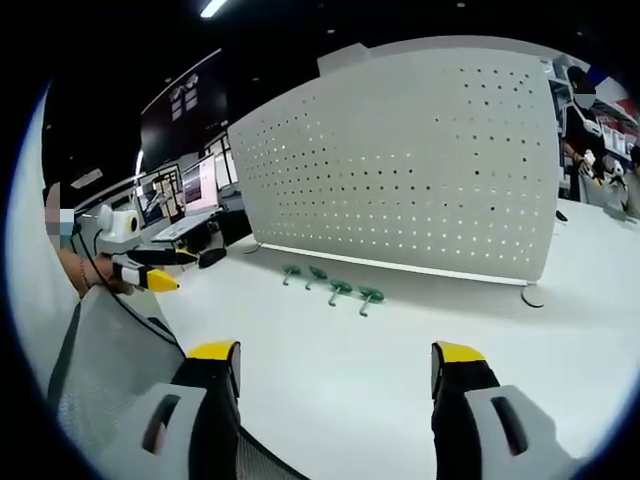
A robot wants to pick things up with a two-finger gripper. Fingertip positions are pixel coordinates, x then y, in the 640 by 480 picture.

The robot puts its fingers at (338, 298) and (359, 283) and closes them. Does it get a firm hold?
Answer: Yes

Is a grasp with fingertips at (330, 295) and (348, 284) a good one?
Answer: Yes

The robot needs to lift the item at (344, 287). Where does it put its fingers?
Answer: [[330, 301], [345, 279]]

